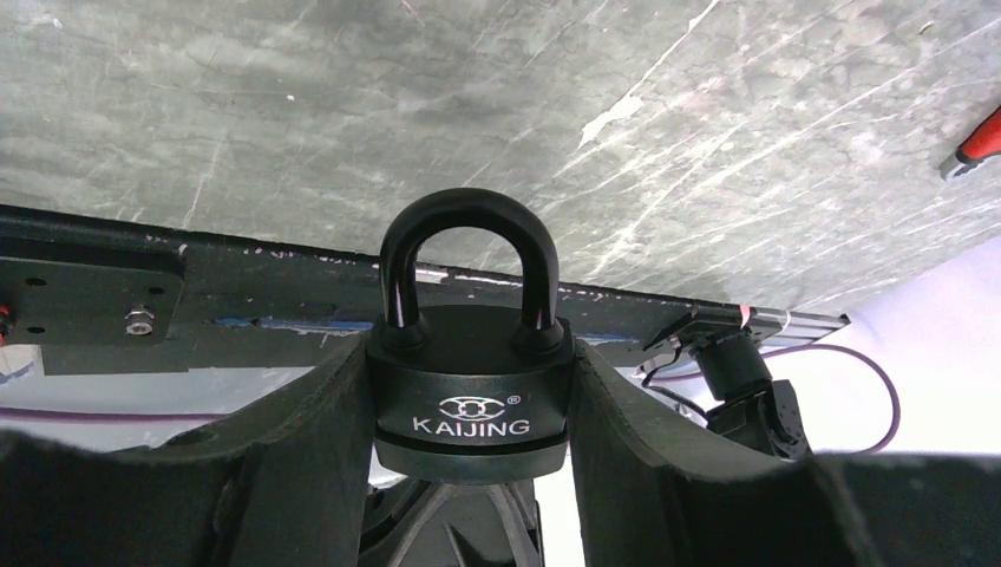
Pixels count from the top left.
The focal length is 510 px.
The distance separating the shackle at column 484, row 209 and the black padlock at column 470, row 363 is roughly 38 mm.
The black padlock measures 54 mm across.
